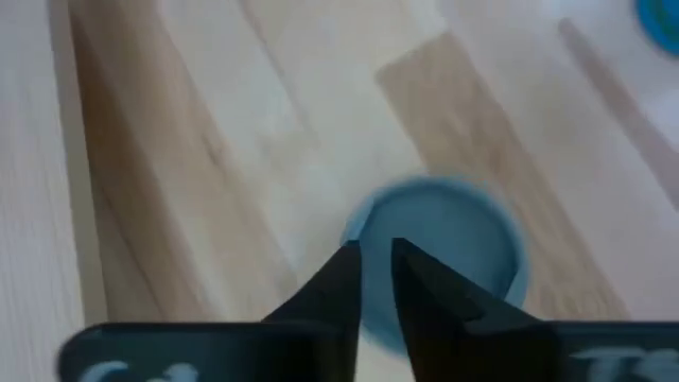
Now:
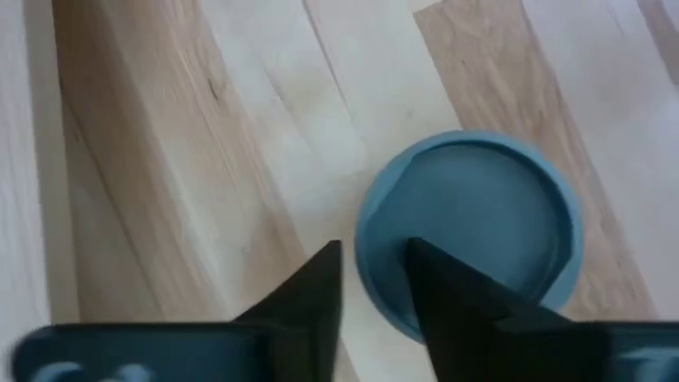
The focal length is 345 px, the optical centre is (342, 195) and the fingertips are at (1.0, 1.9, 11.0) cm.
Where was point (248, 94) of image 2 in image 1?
[241, 156]
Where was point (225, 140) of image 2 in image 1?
[225, 197]
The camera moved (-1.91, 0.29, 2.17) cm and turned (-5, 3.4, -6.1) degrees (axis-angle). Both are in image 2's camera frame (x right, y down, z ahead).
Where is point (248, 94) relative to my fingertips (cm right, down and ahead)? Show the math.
Match in image 1: (241, 156)
Lens distortion: small
With the camera's turn undone = (241, 156) rotated by (5, -3.4, 6.1) degrees = (223, 112)
Parallax in x = 223 - 248 = -25 px
Pixels from centre = 223 - 342 = -119 px
Depth = (focal length * move right - pixels from centre * move ahead) / parallax = (345 * (-1.91) - (-119) * 2.17) / (-25) = (-658.95 - (-258.23)) / (-25) = -400.72 / (-25) = 16.0 cm
Right of the camera = (x - centre x) * depth / focal length = (248 - 342) * 16.0 / 345 = -4.4 cm
Down from the camera = (y - centre y) * depth / focal length = (94 - 195) * 16.0 / 345 = -4.7 cm
From the fingertips = (right, down, depth) - fingertips = (-4.4, -4.7, 16.0) - (1.0, 1.9, 11.0) = (-5.4, -6.6, 5.0) cm
Would closing now pinch that exact spot? no
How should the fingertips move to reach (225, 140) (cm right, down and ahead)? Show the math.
Match in image 1: (225, 197)
Lens distortion: small
With the camera's turn undone = (225, 197) rotated by (5, -3.4, 6.1) degrees = (203, 153)
Parallax in x = 203 - 225 = -22 px
Pixels from centre = 203 - 342 = -139 px
Depth = (focal length * move right - pixels from centre * move ahead) / parallax = (345 * (-1.91) - (-139) * 2.17) / (-22) = (-658.95 - (-301.63)) / (-22) = -357.32 / (-22) = 16.2 cm
Right of the camera = (x - centre x) * depth / focal length = (225 - 342) * 16.2 / 345 = -5.5 cm
Down from the camera = (y - centre y) * depth / focal length = (140 - 195) * 16.2 / 345 = -2.6 cm
From the fingertips = (right, down, depth) - fingertips = (-5.5, -2.6, 16.2) - (1.0, 1.9, 11.0) = (-6.5, -4.5, 5.2) cm
Would closing now pinch that exact spot? no
